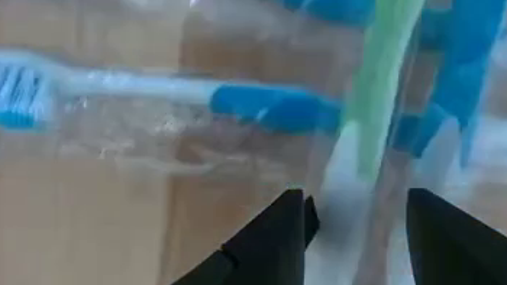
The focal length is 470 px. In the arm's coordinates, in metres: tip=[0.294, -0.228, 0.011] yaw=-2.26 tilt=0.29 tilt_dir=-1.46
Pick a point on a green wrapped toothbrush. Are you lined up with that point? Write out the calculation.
Green wrapped toothbrush: pixel (381, 88)
Going straight down, the gripper lands at: (349, 201)
Offset right in the picture ≈ 0.006 m
Offset up in the picture ≈ 0.027 m
Picture right, in the arm's axes = (cos(yaw), sin(yaw)) = (cos(-2.26), sin(-2.26)) = (-0.636, -0.772)
Picture up, in the arm's axes = (-sin(yaw), cos(yaw)) = (0.772, -0.636)
Move = offset right * picture right + offset up * picture up = 0.006 * (-0.636, -0.772) + 0.027 * (0.772, -0.636) = (0.017, -0.022) m
Goal = tip + move = (0.294, -0.228) + (0.017, -0.022) = (0.311, -0.250) m
Distance to move = sqrt(0.017^2 + (-0.022)^2) = 0.028 m
Lined up (within 0.02 m)? 0.028 >= 0.02, so no
